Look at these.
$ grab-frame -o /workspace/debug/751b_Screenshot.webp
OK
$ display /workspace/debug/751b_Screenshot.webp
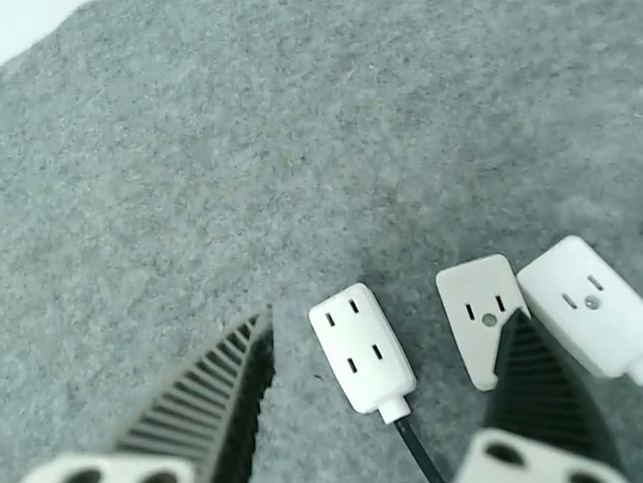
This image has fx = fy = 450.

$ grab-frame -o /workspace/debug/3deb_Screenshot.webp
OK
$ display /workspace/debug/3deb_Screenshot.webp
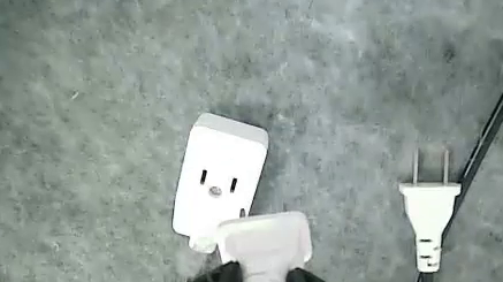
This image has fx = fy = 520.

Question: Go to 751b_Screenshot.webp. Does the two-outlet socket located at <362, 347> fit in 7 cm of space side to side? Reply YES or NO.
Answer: YES

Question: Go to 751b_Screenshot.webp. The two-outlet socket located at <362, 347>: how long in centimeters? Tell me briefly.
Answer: Maybe 5.4 cm.

